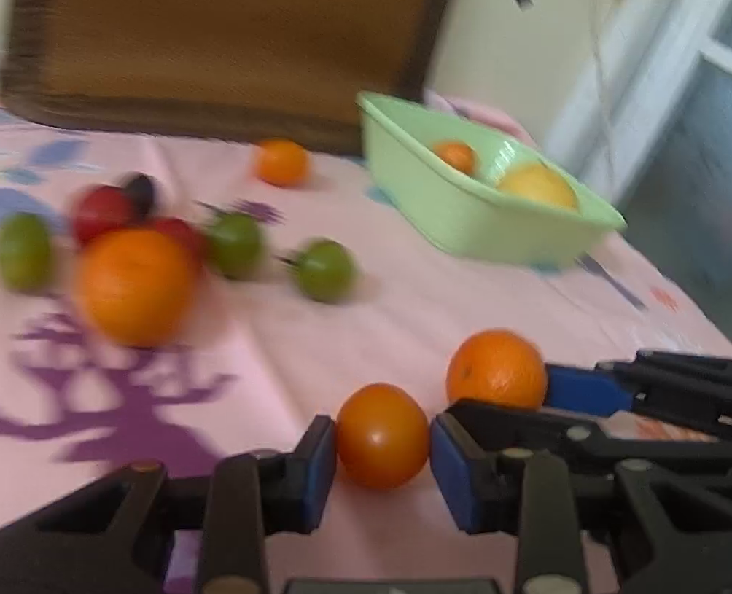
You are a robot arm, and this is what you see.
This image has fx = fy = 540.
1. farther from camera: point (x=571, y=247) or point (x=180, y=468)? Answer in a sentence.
Point (x=571, y=247), it's more distant.
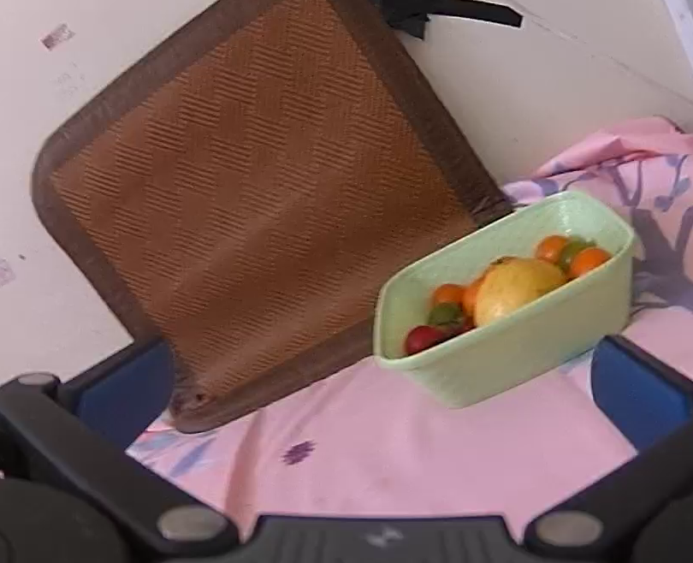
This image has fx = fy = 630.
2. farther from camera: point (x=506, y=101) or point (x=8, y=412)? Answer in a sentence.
Point (x=506, y=101), it's more distant.
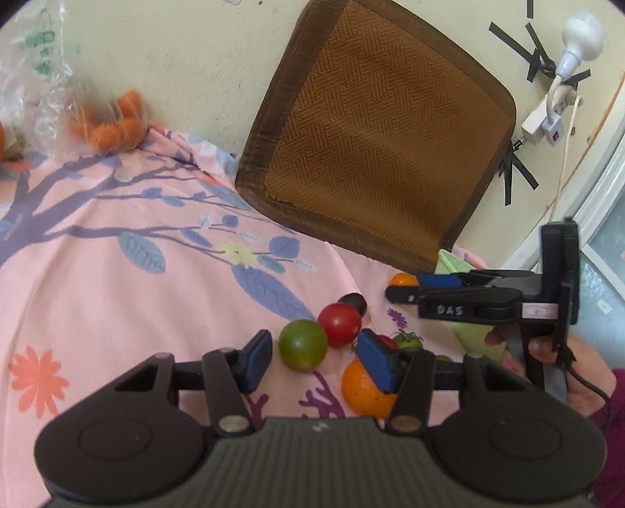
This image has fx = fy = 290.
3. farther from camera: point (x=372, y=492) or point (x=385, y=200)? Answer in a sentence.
Point (x=385, y=200), it's more distant.
